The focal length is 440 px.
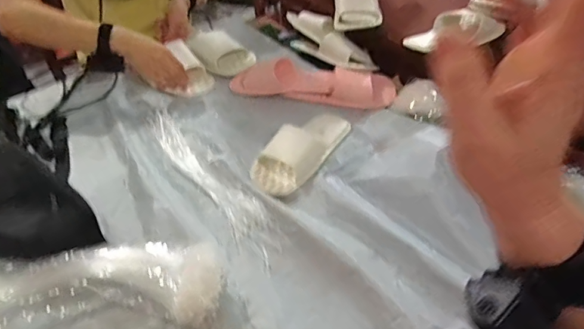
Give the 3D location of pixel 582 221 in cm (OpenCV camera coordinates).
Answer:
(16.7, 3.3, 25.1)

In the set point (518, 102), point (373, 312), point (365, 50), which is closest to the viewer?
point (518, 102)

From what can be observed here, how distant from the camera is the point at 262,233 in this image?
64.0 cm

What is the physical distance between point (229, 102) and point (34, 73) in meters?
1.603

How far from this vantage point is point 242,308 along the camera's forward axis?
561mm

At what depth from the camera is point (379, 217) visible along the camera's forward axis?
0.649 m

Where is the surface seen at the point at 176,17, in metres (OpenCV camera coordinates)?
(-0.261, -0.332, 1.006)

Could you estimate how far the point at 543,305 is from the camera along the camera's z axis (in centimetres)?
25.4

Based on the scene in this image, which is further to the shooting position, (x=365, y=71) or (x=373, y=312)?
(x=365, y=71)

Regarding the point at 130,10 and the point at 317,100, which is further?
the point at 130,10

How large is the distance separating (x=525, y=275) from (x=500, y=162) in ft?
0.275

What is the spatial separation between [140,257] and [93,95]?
0.473 metres

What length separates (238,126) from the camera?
32.89 inches

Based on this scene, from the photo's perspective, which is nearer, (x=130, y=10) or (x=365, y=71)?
(x=365, y=71)

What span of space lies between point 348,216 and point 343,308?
0.145 metres

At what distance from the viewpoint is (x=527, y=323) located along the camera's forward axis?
26.0 cm

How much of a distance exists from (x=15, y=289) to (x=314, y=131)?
510 millimetres

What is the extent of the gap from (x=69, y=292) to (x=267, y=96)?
510 mm

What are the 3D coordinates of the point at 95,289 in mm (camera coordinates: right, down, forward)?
(-249, 158, 554)

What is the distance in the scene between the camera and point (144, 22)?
1087 mm

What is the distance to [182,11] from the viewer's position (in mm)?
1011

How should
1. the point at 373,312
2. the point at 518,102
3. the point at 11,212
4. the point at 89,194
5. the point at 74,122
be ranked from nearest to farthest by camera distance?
the point at 518,102, the point at 373,312, the point at 11,212, the point at 89,194, the point at 74,122

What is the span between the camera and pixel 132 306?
55.8cm
